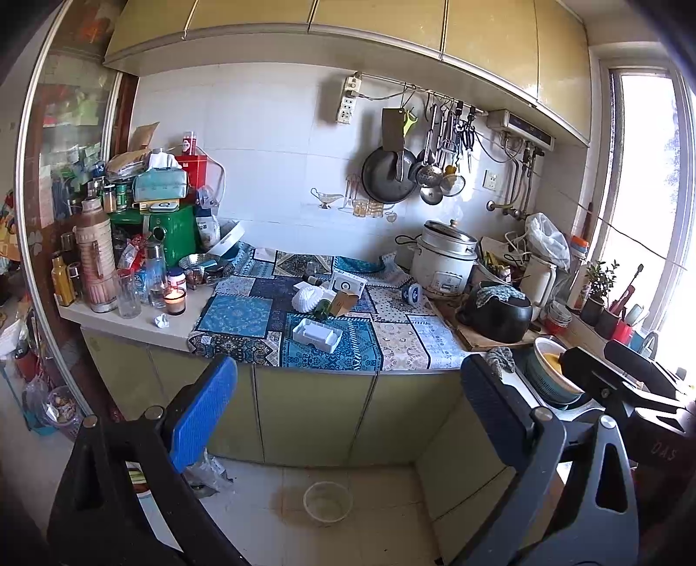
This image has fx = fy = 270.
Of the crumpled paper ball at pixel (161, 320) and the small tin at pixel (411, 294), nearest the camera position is the crumpled paper ball.
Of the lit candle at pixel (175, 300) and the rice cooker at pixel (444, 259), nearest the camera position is the lit candle.
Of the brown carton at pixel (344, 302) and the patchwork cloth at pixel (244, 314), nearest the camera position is the patchwork cloth.
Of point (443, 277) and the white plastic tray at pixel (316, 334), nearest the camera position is the white plastic tray at pixel (316, 334).
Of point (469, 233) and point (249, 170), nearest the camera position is point (249, 170).
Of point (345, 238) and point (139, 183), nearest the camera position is point (139, 183).
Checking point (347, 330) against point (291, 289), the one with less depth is point (347, 330).
